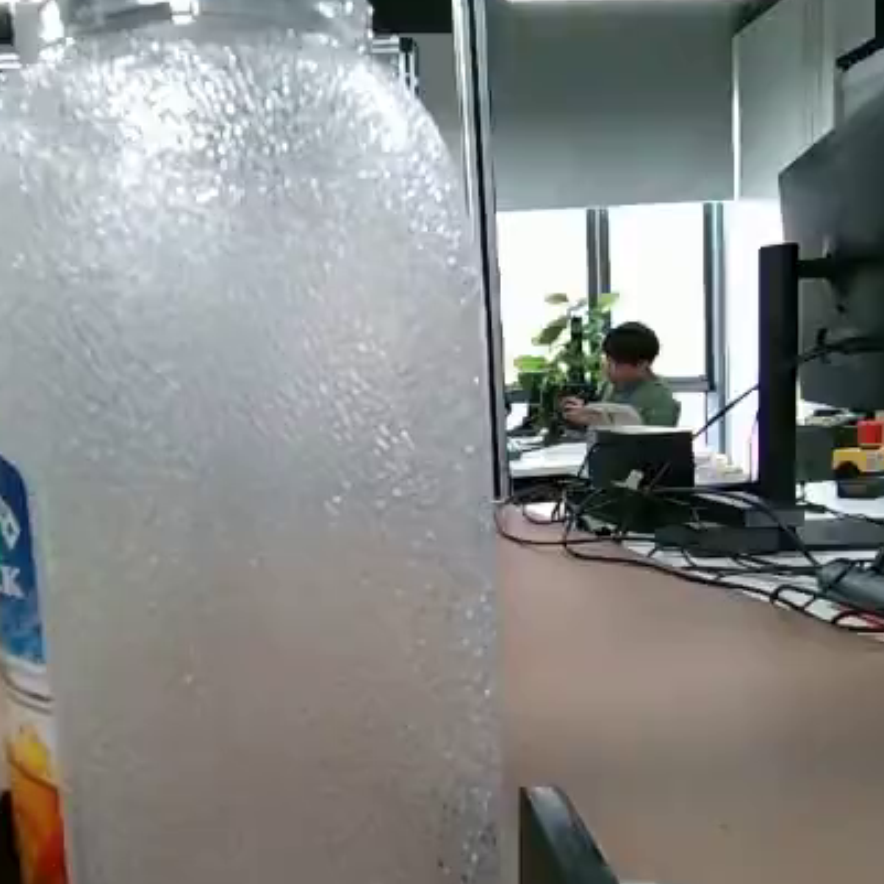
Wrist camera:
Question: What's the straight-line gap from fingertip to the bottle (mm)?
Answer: 74

